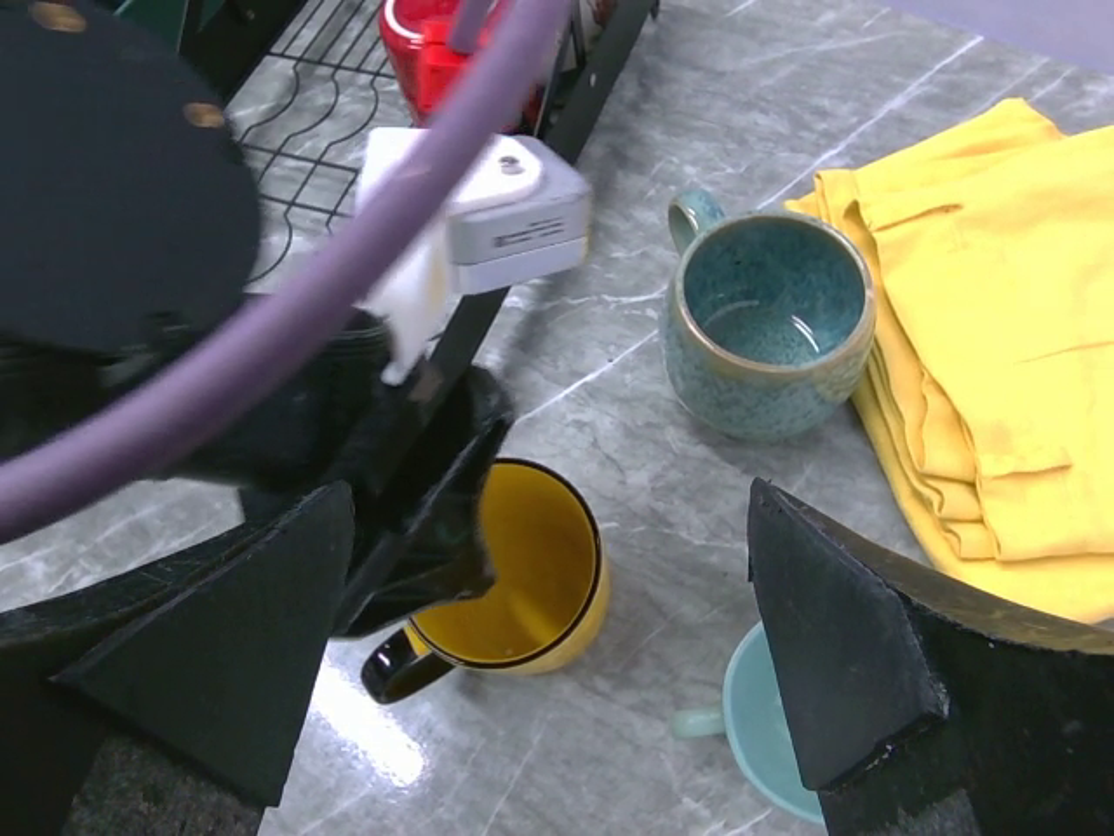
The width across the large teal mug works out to 9 cm.
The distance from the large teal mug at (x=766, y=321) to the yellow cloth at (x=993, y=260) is 12 cm.
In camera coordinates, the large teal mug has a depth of 39 cm.
